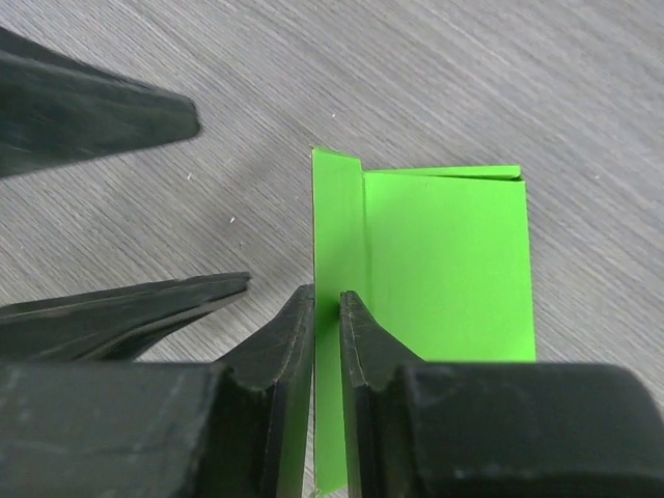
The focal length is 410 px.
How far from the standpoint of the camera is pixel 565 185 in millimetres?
207

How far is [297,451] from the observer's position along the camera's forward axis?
91 millimetres

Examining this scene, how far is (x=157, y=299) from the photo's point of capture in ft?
0.32

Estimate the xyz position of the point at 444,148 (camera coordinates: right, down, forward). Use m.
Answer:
(0.058, -0.052, 0.213)

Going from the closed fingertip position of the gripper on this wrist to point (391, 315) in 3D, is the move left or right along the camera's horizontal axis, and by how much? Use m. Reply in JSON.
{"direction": "right", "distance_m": 0.028}

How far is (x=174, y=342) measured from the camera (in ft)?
0.70

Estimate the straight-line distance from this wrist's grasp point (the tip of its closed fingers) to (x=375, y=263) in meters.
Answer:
0.04

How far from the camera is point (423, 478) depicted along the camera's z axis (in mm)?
32

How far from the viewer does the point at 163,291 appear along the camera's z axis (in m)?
0.10

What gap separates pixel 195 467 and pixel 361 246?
138 millimetres

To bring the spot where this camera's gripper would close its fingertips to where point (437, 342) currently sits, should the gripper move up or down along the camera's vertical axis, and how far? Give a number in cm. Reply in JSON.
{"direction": "down", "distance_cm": 2.5}

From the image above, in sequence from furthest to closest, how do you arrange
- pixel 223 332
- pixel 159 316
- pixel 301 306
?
pixel 223 332 > pixel 301 306 > pixel 159 316

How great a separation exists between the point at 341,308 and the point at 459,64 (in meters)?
0.16

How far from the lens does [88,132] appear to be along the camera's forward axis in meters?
0.12

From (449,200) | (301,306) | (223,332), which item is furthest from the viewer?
(223,332)

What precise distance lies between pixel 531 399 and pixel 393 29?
0.758 ft

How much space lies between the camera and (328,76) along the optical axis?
221 mm

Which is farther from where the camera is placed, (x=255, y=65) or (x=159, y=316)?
(x=255, y=65)

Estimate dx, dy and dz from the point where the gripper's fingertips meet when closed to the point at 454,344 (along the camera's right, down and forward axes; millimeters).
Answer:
(58, 26, 36)

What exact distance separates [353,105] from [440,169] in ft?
0.20

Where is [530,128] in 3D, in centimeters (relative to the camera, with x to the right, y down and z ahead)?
(10.3, -6.3, 21.1)

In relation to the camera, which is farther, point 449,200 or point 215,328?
point 215,328

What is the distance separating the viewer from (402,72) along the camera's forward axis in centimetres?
21.9

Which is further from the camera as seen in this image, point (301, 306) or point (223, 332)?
point (223, 332)

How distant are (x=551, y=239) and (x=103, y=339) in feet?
0.66

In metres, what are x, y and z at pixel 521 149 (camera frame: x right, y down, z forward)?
(0.098, -0.051, 0.211)

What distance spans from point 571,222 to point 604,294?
0.04 meters
